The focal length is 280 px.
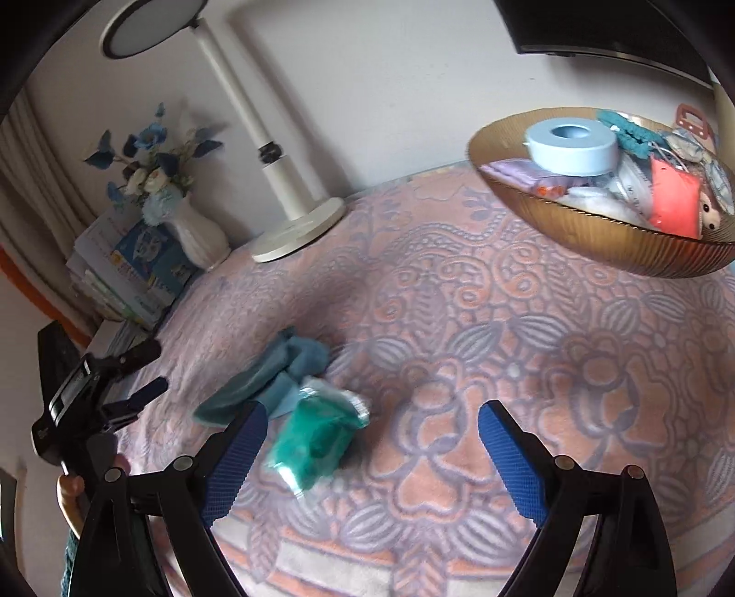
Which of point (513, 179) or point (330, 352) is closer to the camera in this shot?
point (513, 179)

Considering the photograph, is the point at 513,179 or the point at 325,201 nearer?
the point at 513,179

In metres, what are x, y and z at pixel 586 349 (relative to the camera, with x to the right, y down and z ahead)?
(0.120, 0.013, 0.124)

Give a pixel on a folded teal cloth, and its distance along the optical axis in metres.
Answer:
(271, 377), 0.195 metres

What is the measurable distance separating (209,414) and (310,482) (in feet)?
0.33

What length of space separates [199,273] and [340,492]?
0.58m

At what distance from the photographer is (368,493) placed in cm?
13.1

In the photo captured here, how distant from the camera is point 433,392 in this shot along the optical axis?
155 mm

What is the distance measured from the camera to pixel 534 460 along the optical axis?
0.07 m

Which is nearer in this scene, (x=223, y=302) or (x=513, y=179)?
(x=513, y=179)

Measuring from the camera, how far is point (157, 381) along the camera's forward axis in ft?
0.81

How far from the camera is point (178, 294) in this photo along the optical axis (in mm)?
580

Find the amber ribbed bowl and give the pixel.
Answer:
(597,244)

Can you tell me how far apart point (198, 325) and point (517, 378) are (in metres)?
0.40

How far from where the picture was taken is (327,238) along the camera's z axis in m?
0.34

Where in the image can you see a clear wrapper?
[317,436]

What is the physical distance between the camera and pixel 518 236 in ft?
0.66

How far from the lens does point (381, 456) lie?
14.3cm

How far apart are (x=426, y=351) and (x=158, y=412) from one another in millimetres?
328

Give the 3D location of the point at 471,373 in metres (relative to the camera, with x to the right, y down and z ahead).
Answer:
(0.057, 0.027, 0.152)
